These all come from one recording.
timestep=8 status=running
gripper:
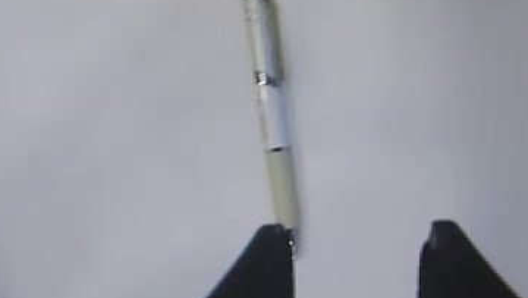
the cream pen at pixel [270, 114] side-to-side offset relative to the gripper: 3.8cm to the left.
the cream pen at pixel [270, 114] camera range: 36.7cm.
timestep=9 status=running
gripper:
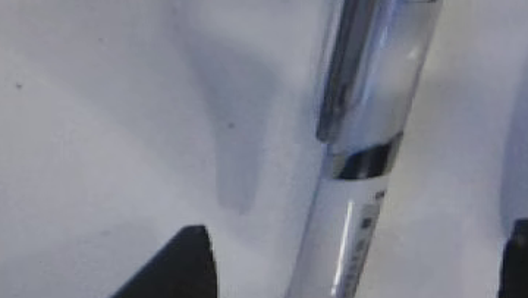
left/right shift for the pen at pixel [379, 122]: 0.5cm to the right.
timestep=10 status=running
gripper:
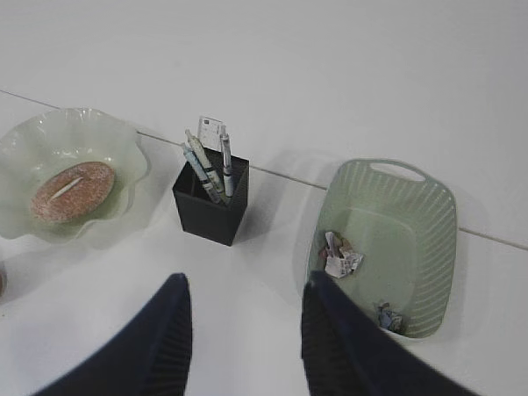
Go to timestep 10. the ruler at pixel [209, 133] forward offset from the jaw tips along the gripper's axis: 40.8cm.
